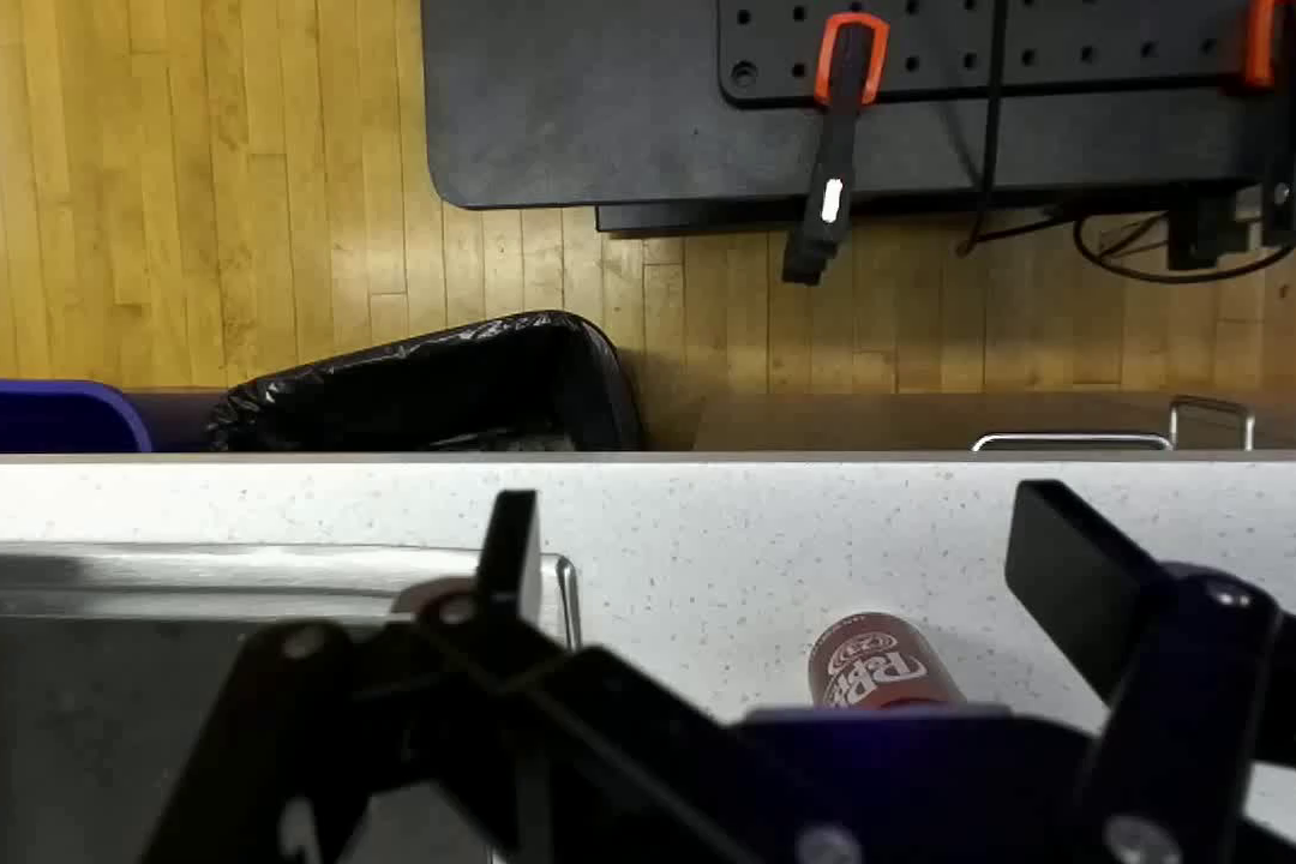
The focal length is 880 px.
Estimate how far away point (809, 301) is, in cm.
122.3
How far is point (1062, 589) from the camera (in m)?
0.138
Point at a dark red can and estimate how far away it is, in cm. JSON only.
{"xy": [876, 670], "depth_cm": 33.1}
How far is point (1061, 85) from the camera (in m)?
0.401
